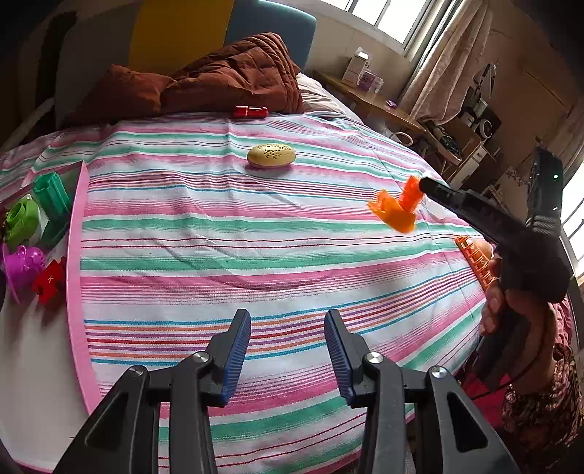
Query: The spot at pixel column 438, row 113 — depth in inches? A rough figure will do. Leave out the unit.
Result: 45
Query: Between the spot at pixel column 148, row 357 and the spot at pixel column 283, row 241, which is further from where the shot was taken?
Result: spot at pixel column 283, row 241
Query: Distance of the spot at pixel column 182, row 170 relative to the spot at pixel column 216, row 240 in inches? A rough figure will do. Leave out the unit.
Result: 4
Query: Estimate depth: the spot at pixel column 259, row 132. (Unit: inches) A rough figure will do. Leave out the unit.
Result: 13
Query: Which is at less depth: the spot at pixel column 216, row 240 or the spot at pixel column 400, row 90?
Result: spot at pixel column 216, row 240
Query: Estimate, in the real 3D scene, the distance from the spot at pixel column 283, row 241 to the spot at pixel column 148, row 357. (Unit: inches) A rough figure will do. Leave out the unit.
Result: 6
Query: What's the camera depth reading for the spot at pixel column 182, row 170 in inches? A rough figure will do. Leave out the unit.
Result: 9
